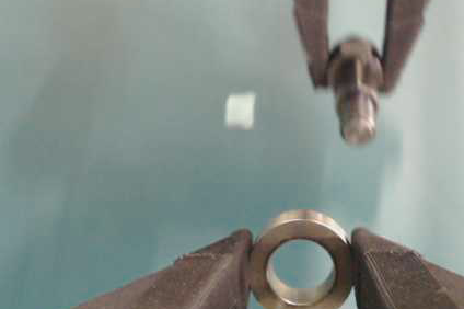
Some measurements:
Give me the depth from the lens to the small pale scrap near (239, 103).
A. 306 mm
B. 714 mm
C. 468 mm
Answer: A. 306 mm
